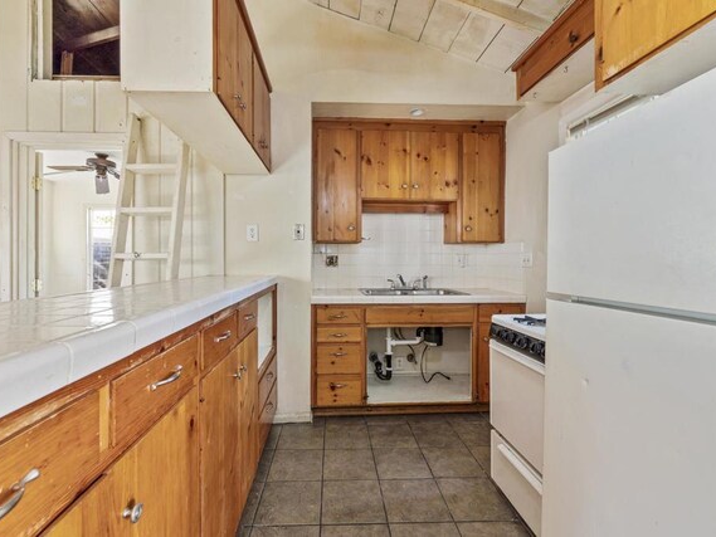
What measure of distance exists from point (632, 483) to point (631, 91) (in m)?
1.12

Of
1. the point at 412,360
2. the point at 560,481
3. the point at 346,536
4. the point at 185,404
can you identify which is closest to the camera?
the point at 185,404

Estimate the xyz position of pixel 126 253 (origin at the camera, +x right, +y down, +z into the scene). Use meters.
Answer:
(-1.42, -0.09, 2.11)

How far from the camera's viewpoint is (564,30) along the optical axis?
1.74 meters

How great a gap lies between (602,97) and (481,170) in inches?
39.4

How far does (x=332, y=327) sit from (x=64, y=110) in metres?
2.28

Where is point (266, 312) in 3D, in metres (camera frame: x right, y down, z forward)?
(-0.60, 0.29, 2.27)

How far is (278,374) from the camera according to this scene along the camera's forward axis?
7.87 ft

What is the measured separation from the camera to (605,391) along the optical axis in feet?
2.88

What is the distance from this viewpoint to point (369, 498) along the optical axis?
165 cm

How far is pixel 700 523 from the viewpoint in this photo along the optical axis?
0.65 m

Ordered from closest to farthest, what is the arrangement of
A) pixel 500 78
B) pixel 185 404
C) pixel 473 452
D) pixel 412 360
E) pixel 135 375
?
pixel 135 375 → pixel 185 404 → pixel 473 452 → pixel 500 78 → pixel 412 360

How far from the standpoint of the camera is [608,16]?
1.08 m

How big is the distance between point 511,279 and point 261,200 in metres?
1.96

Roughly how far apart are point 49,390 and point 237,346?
0.96 m

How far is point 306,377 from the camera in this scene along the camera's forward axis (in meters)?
2.42

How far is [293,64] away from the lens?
242 cm

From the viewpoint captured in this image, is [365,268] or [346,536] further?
[365,268]

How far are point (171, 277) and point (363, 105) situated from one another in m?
1.73

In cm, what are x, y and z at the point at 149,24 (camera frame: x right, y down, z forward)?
(-72, -84, 120)

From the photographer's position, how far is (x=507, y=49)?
7.66ft

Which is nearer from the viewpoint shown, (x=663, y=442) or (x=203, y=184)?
(x=663, y=442)

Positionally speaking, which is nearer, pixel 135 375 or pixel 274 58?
pixel 135 375
